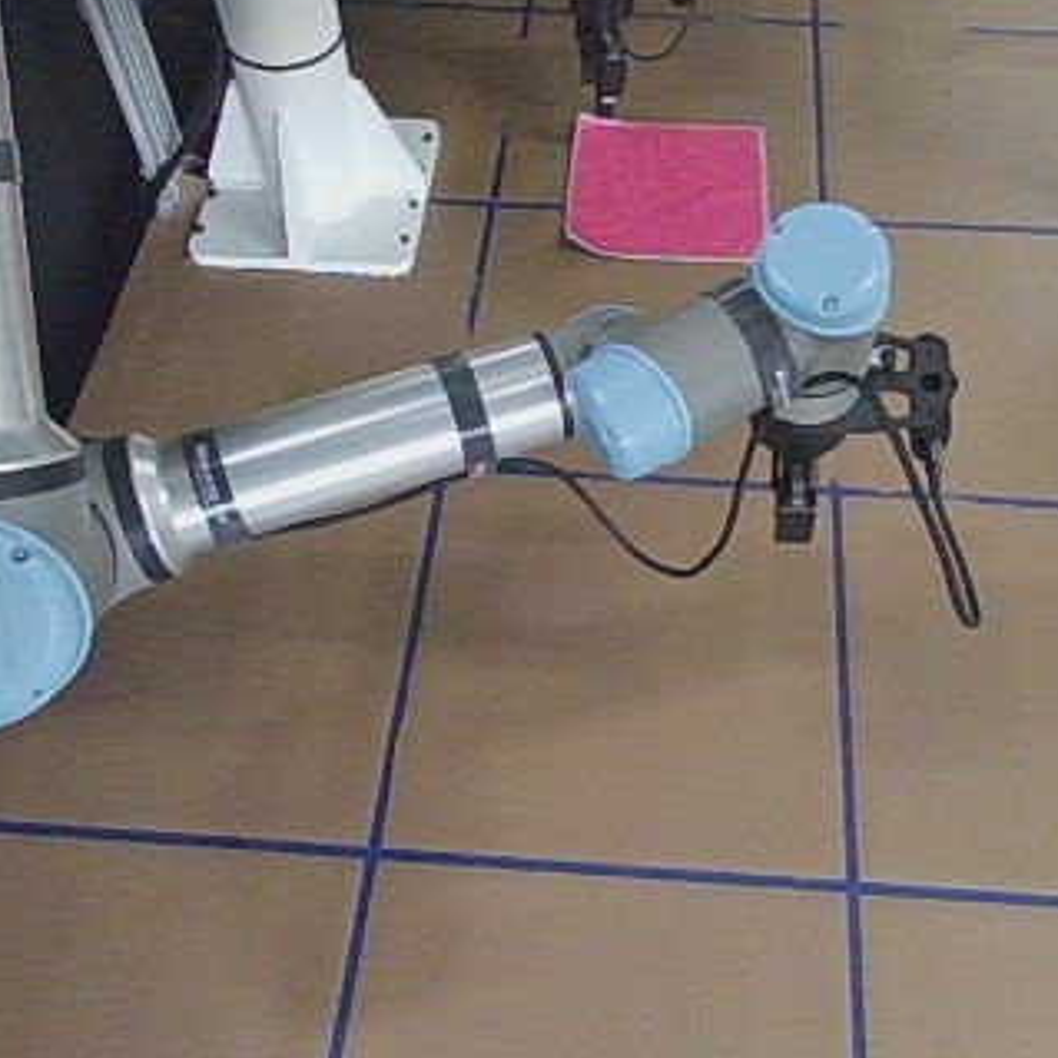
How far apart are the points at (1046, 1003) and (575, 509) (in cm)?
59.9
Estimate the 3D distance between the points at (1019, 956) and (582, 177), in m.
0.99
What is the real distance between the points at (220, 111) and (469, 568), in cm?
63.4
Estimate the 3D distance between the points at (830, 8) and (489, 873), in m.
1.29
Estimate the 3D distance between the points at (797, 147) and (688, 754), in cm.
83.4
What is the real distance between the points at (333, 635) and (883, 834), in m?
0.52
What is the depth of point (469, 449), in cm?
78.9
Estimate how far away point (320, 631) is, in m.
1.14
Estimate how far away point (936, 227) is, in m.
1.46
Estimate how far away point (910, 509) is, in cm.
121.9
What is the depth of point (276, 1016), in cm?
94.7
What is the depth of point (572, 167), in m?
1.51
